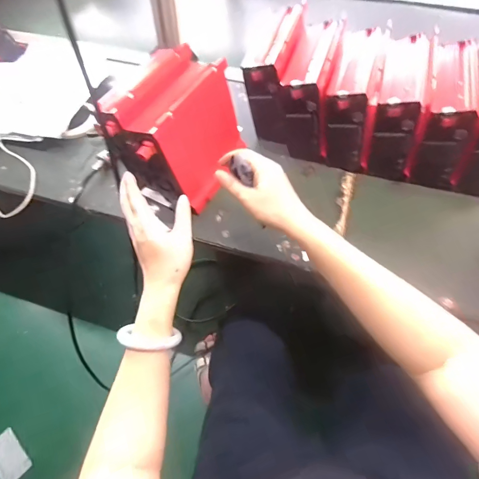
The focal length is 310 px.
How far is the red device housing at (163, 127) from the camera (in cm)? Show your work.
Opposite edges: (120, 81), (214, 196)
True span ≈ 23.1 cm
Apparent span = sqrt((214 - 120)^2 + (196 - 81)^2) = 149 px
Distance from the camera = focal length * true span / apparent span = 310 * 23.1 / 149 = 48.1 cm
